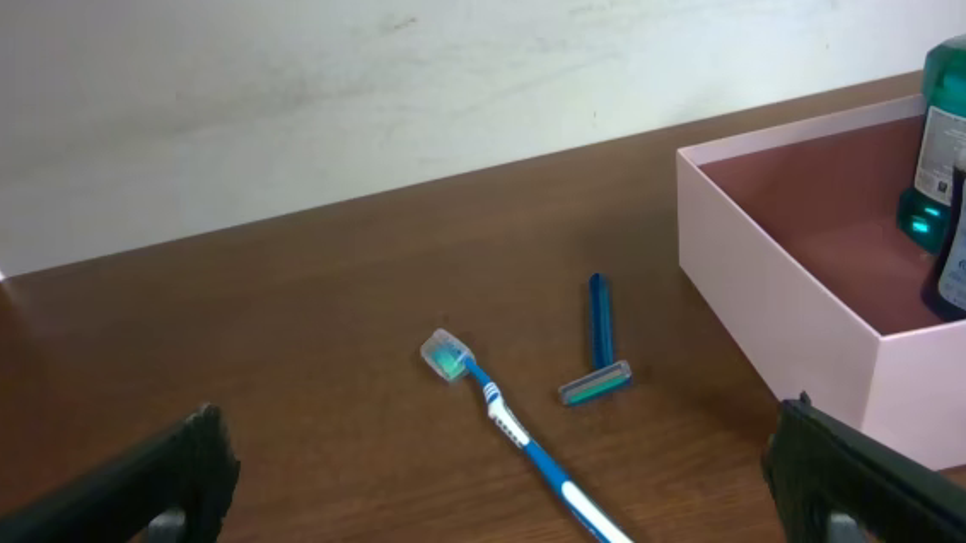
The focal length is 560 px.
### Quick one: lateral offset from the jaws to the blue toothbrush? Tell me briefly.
36 millimetres left.

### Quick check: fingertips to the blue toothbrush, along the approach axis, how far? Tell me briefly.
Approx. 214 millimetres.

